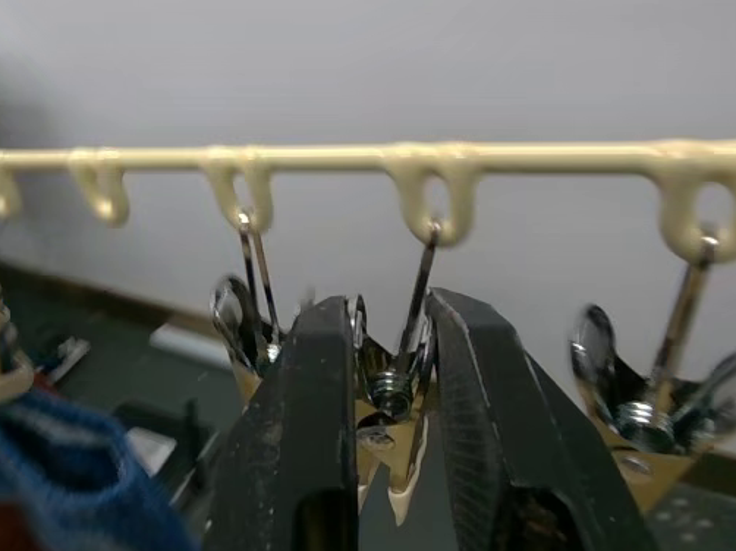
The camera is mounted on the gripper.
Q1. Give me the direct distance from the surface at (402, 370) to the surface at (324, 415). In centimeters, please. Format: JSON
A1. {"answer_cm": 3.9}

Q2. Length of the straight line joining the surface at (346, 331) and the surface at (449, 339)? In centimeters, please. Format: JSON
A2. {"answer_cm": 1.7}

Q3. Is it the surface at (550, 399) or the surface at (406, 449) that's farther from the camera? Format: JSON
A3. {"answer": "surface at (406, 449)"}

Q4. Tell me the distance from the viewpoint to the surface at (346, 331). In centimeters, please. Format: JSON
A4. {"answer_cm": 8.2}

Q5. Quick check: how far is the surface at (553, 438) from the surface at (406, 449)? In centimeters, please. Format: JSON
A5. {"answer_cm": 5.6}

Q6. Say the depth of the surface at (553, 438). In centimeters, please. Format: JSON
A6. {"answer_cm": 6.7}

